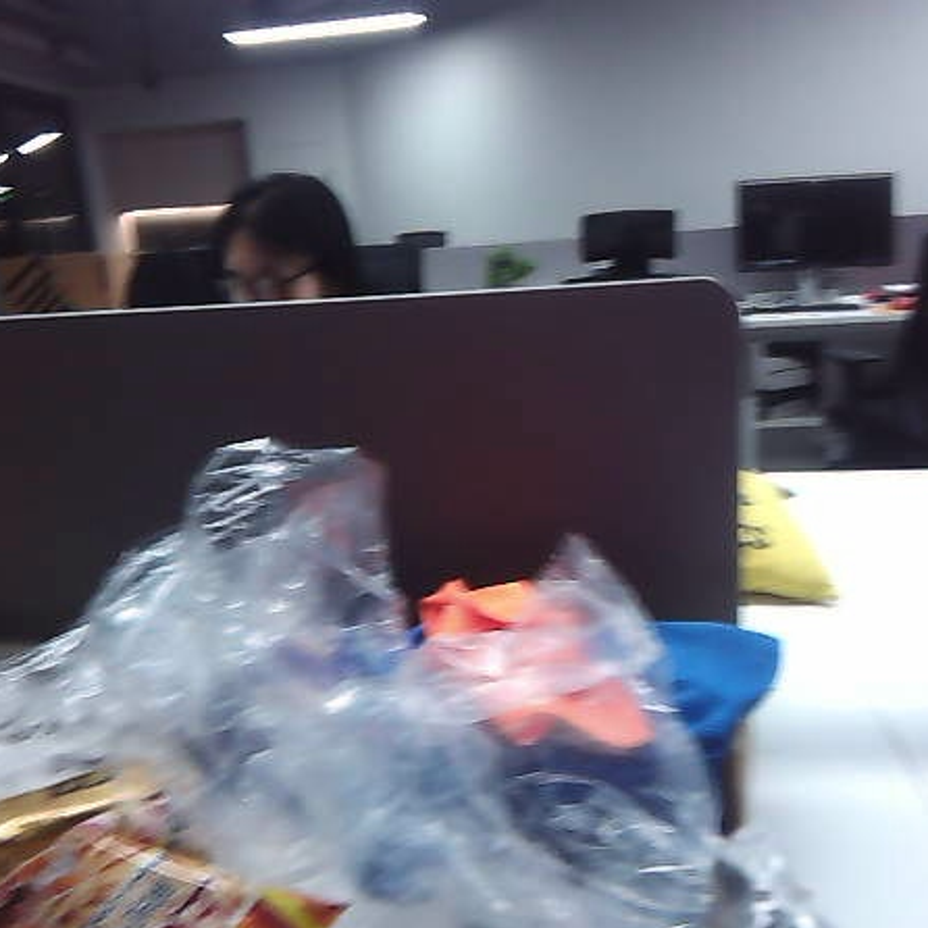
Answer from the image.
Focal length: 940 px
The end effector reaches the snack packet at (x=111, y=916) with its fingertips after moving 15.5 cm left, 34.0 cm down and 22.6 cm forward.
